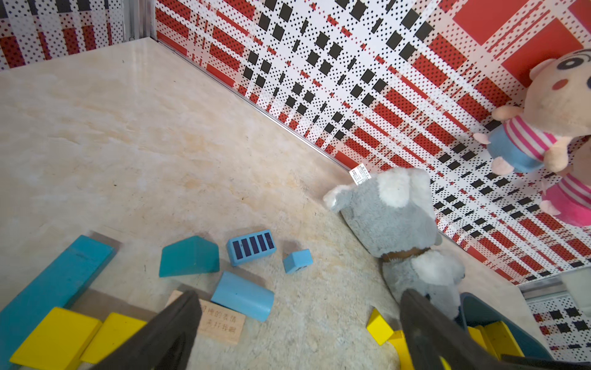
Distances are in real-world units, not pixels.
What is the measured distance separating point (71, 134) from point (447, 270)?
0.517 m

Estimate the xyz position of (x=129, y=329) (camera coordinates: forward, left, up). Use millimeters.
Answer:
(168, 137, -111)

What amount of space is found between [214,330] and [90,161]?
226 mm

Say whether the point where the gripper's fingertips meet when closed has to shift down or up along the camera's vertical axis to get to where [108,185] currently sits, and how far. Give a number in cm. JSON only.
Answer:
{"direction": "up", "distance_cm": 4.8}

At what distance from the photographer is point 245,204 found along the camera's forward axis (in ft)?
1.012

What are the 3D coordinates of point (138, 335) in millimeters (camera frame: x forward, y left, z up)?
(67, 52, -46)

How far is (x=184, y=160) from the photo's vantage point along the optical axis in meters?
0.298

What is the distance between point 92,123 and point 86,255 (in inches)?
6.79

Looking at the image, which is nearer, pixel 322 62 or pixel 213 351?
pixel 213 351

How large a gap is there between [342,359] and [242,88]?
510 millimetres

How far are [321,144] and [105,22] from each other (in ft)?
1.577

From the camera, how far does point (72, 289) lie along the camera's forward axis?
0.543 ft

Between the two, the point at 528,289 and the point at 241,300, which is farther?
the point at 528,289

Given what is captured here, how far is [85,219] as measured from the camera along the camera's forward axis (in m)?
0.207

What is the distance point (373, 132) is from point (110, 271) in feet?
1.641

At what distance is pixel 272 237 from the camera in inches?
11.78

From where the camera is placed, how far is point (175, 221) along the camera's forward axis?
0.809 ft

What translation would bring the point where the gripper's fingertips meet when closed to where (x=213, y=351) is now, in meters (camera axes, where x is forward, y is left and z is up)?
(0.103, 0.082, -0.100)

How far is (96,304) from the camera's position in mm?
177

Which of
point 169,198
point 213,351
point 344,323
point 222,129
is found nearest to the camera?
point 213,351

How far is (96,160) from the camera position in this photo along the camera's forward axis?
24.2 cm

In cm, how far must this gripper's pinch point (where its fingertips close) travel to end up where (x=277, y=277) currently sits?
18.8

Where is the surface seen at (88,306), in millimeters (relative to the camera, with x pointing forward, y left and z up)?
(175, 178, -97)

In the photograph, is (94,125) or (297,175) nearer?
(94,125)

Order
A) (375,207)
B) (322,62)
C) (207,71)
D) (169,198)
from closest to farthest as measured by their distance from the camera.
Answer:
(169,198) → (375,207) → (322,62) → (207,71)

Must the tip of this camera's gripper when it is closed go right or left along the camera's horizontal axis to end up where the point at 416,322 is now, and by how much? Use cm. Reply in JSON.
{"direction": "right", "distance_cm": 4.7}

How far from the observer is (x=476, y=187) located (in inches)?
20.41
